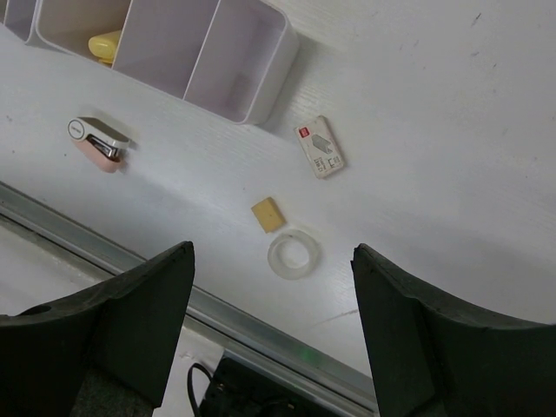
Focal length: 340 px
What's farther from the viewpoint: pixel x=104, y=84 or pixel x=387, y=335?
pixel x=104, y=84

Between pixel x=374, y=375 and pixel x=104, y=84, how far is it? In centimetres, please. Number only.
40.3

Say which is nearer to the lens: pixel x=91, y=98 or pixel x=374, y=375.
pixel x=374, y=375

Camera distance of pixel x=219, y=34? In centimetres, please. Number only.
26.7

At what distance from the camera does pixel x=272, y=175 appear? In centimetres, please. Number only.
36.2

does pixel x=53, y=377 sit further than 3 centimetres away from the lens
yes

